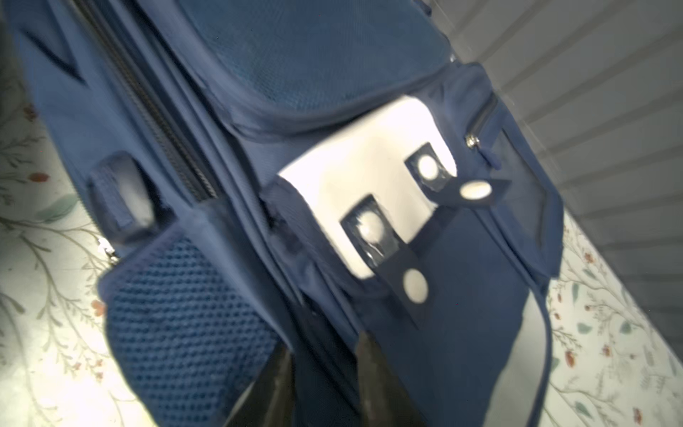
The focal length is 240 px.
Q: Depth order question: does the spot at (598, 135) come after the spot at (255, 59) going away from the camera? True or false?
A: true
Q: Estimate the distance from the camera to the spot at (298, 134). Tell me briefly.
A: 117 mm or so.
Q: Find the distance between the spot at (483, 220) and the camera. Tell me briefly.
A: About 205 mm from the camera.
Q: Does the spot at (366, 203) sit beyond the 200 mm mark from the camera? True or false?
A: false
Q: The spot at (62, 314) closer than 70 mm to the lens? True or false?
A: false
